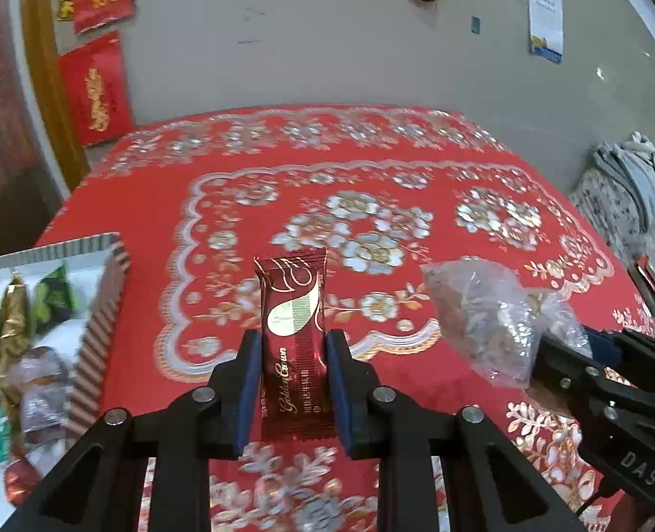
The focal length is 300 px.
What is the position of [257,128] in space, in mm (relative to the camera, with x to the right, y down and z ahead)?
(-121, -248, 485)

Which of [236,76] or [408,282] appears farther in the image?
[236,76]

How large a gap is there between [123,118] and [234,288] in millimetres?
581

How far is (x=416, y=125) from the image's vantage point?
55.0cm

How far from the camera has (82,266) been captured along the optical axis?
0.721ft

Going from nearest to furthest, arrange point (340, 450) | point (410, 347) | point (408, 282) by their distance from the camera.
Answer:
point (340, 450) → point (410, 347) → point (408, 282)

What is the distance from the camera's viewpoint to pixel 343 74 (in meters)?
0.578

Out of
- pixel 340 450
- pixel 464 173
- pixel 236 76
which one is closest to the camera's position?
pixel 340 450

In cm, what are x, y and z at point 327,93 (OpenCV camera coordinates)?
(1.0, -39.8, 60.5)

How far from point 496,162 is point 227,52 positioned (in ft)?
1.928

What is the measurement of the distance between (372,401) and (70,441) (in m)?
0.172

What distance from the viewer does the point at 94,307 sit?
0.536 feet

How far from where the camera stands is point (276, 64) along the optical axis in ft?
1.753

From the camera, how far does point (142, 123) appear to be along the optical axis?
53.9cm

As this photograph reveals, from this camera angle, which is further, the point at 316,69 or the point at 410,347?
the point at 316,69

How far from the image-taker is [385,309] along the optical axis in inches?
9.06

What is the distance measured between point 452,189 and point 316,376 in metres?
0.346

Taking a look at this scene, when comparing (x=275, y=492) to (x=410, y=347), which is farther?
(x=410, y=347)

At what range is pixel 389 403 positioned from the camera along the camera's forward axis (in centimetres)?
7.6

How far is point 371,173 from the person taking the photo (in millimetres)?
382

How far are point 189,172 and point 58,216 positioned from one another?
8.51 inches

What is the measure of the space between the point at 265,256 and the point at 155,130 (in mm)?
478

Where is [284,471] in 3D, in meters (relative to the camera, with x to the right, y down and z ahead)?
(-0.021, 0.119, 0.141)
